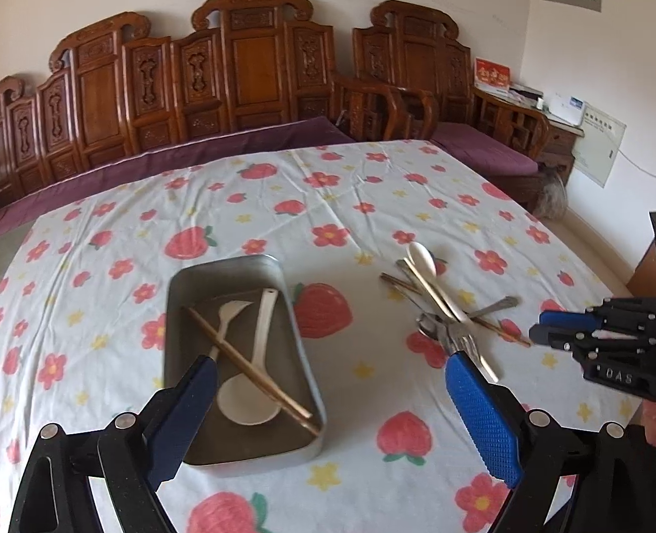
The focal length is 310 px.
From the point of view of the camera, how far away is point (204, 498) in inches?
7.14

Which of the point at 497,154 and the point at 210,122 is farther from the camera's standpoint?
the point at 210,122

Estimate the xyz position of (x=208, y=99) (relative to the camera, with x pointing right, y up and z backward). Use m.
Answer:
(-0.494, 0.693, -1.062)

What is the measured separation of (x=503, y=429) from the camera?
0.217 feet

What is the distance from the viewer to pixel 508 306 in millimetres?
340

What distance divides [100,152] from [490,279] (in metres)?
1.451

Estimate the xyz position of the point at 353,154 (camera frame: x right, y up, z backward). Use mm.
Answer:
(59, 259, -674)

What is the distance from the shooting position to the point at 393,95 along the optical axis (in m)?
0.772

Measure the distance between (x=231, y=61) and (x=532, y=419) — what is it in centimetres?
138.7

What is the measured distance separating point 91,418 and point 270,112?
1.260m

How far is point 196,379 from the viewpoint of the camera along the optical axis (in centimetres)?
9.4

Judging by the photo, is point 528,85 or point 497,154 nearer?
point 497,154

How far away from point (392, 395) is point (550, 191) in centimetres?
180.0

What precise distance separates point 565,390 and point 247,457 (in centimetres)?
34.1

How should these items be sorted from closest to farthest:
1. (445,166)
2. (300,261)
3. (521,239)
(300,261) < (521,239) < (445,166)

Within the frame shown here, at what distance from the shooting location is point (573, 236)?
1.395 meters

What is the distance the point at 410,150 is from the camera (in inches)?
28.57

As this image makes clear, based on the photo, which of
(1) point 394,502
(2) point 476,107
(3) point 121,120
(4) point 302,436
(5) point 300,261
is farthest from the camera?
(2) point 476,107

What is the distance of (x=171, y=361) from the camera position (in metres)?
0.236

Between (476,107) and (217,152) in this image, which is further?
(476,107)

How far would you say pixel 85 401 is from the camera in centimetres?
22.6

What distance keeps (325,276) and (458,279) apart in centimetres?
17.7

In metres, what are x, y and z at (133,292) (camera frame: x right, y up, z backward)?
(-0.258, -0.034, -0.346)
